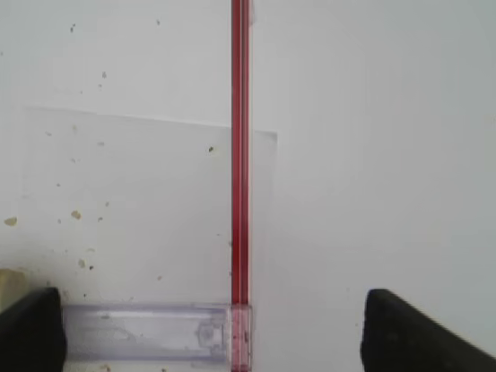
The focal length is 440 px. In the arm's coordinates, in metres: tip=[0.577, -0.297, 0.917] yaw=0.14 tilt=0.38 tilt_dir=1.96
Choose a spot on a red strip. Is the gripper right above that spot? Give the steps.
Red strip: pixel (239, 272)
Where the gripper would land: (235, 252)
Gap right in the picture ≈ 0.002 m
Gap up in the picture ≈ -0.013 m
Picture right, in the arm's axes = (cos(yaw), sin(yaw)) = (cos(0.14), sin(0.14)) = (0.990, 0.140)
Picture up, in the arm's axes = (-sin(yaw), cos(yaw)) = (-0.140, 0.990)
Move = gap right × picture right + gap up × picture up = 0.002 × (0.990, 0.140) + (-0.013) × (-0.140, 0.990) = (0.004, -0.013) m
Target = tip + move = (0.577, -0.297) + (0.004, -0.013) = (0.581, -0.310) m
Length of the move = √(0.004² + (-0.013)²) = 0.014 m
Lined up (within 0.02 m)? 0.014 < 0.02, so yes
